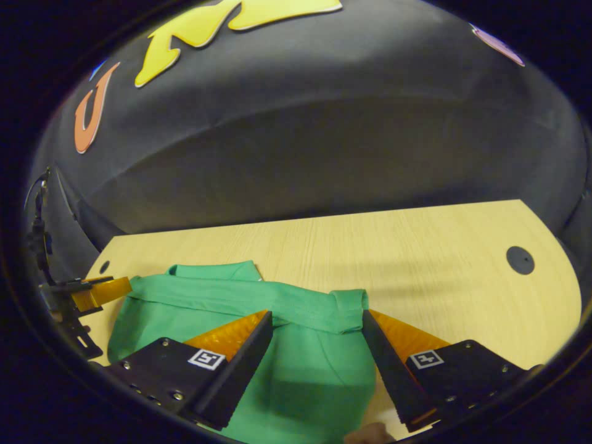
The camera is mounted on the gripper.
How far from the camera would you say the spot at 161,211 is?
approx. 327 mm
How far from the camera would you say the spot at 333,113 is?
approx. 185 mm
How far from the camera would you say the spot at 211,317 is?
approx. 180 mm
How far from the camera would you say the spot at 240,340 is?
approx. 93 mm
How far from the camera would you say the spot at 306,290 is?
approx. 184 mm
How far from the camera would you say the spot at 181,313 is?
approx. 186 mm
